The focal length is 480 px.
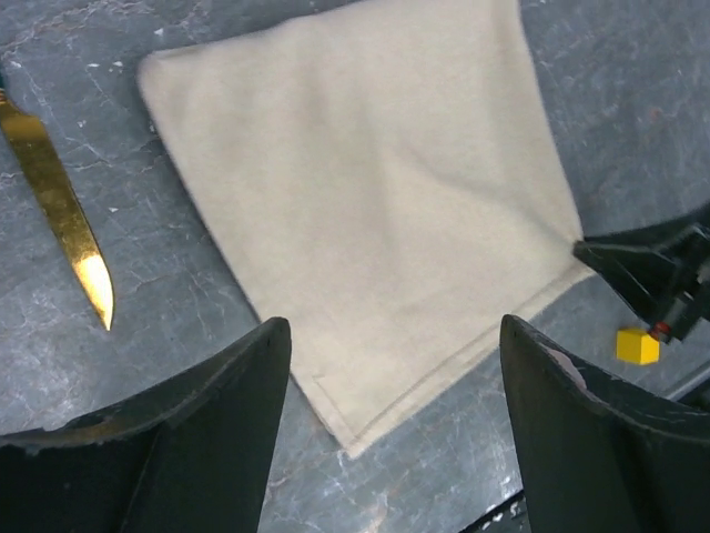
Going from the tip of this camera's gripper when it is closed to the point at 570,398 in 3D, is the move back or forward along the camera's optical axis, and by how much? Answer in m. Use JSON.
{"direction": "back", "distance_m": 0.064}

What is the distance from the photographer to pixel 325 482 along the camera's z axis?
31.1 cm

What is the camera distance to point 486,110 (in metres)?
0.33

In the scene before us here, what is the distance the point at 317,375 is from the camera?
301 mm

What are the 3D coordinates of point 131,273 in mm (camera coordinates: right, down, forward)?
(-114, 4, 257)

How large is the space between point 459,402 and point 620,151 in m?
0.26

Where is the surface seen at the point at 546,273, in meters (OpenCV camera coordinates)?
(0.150, 0.006, 0.364)

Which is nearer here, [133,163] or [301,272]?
[133,163]

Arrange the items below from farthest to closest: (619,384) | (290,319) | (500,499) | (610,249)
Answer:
(500,499)
(610,249)
(290,319)
(619,384)

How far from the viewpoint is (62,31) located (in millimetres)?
237

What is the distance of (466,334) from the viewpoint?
1.122 feet

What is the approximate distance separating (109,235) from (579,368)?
23.3 cm

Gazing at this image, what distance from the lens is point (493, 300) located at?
1.140 ft

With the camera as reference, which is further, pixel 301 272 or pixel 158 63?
pixel 301 272

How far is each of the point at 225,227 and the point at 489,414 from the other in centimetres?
23.9

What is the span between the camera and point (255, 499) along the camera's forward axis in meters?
0.11

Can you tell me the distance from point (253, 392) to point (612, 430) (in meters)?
0.08

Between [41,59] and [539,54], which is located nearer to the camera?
[41,59]

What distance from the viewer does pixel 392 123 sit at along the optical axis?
294 millimetres

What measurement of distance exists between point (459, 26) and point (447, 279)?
0.560ft

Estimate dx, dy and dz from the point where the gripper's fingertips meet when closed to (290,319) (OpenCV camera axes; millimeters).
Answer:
(-50, 12, 142)

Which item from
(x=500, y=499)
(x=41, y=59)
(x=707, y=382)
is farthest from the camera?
(x=707, y=382)

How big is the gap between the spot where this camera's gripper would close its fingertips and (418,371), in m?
0.19

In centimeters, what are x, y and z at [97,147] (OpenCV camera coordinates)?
(-12.5, -5.8, 24.6)

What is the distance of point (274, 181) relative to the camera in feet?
0.90

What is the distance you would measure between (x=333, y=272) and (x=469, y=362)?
12.7 cm

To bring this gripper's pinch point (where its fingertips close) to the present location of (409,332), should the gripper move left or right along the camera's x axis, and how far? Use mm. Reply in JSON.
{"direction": "right", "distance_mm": 26}
